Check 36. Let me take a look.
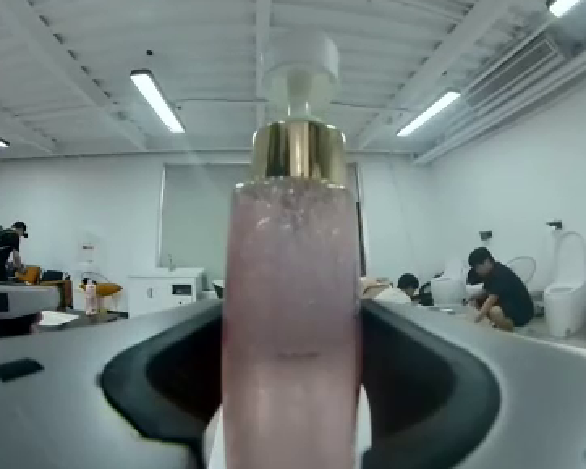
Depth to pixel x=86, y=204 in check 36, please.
350 cm
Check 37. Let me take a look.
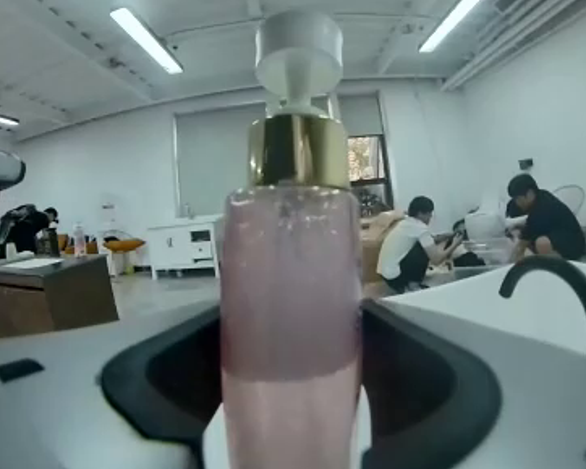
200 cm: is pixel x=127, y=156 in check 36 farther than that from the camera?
yes
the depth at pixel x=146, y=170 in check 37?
355 cm
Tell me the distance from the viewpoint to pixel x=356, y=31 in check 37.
226 cm
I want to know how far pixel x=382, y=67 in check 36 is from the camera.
206 cm
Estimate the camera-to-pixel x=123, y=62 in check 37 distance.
224 cm
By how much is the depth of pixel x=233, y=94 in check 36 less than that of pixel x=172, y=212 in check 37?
113 cm
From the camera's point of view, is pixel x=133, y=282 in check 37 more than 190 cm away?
yes
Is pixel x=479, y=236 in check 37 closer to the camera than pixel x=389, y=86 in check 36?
no
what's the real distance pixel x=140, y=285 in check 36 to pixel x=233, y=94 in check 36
285 cm
